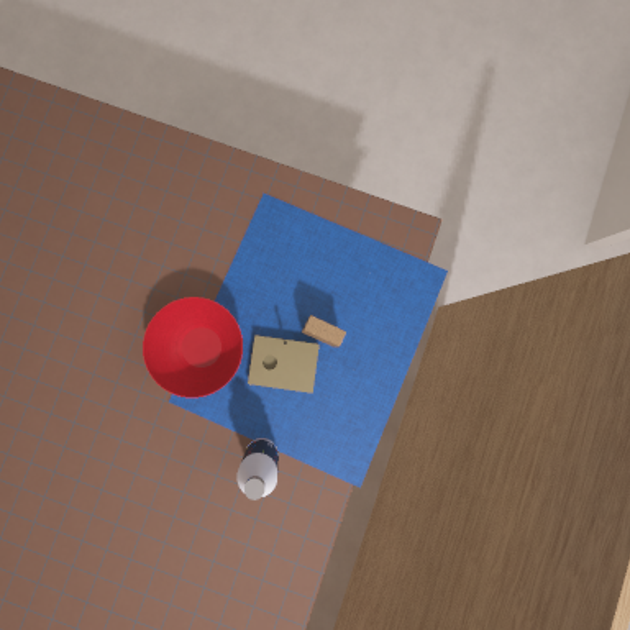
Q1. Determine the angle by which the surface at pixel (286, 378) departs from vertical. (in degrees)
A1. Around 90 degrees.

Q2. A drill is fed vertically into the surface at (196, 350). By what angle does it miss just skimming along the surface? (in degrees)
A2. Around 90 degrees.

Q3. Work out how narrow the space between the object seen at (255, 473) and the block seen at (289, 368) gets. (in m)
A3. Around 0.100 meters.

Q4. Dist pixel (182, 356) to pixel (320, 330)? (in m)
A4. Around 0.279 meters.

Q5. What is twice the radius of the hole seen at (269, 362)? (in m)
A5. Around 0.027 meters.

